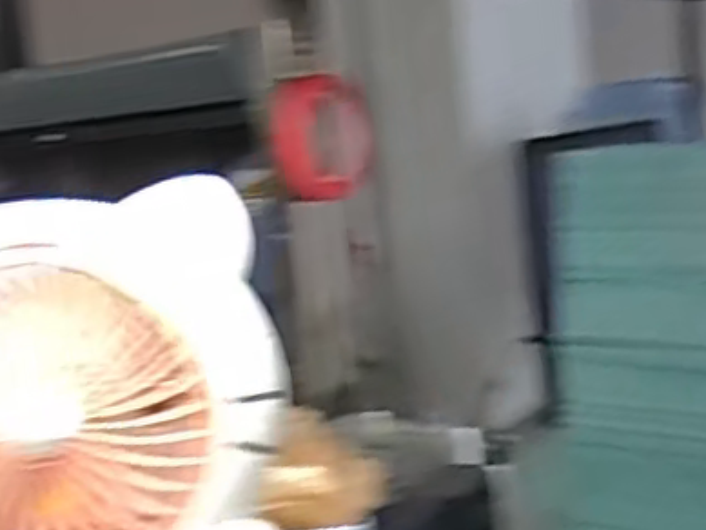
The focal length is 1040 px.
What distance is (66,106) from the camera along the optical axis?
2558 mm

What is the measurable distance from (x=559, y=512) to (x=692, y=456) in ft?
0.438

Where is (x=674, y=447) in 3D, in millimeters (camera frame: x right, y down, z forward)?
(238, 136, 793)

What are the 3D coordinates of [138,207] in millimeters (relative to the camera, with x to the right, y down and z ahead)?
(-126, -34, 602)

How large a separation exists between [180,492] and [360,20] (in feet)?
4.794

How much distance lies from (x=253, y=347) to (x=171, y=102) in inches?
75.29

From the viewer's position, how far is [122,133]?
251.3 cm

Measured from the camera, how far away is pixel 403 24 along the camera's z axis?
188.2cm

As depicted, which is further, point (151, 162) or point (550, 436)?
point (151, 162)

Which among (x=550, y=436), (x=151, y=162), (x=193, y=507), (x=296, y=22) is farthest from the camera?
(x=151, y=162)

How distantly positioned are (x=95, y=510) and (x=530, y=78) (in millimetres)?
1552

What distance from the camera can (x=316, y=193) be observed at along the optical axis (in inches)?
38.14

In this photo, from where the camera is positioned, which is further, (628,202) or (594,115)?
(594,115)

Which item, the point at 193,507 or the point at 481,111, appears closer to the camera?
the point at 193,507

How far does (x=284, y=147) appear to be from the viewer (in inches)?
37.34

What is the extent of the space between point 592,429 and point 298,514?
27.4 centimetres

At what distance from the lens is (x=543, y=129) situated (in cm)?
204.1

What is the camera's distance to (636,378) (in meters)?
0.810

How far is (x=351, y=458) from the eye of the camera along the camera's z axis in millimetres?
736

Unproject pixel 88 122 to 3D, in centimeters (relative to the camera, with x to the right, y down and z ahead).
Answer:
(-65.6, -35.3, 253.8)

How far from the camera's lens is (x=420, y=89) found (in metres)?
1.911

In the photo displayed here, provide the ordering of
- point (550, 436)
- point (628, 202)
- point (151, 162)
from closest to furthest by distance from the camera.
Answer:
1. point (628, 202)
2. point (550, 436)
3. point (151, 162)

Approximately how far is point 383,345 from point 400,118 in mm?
438
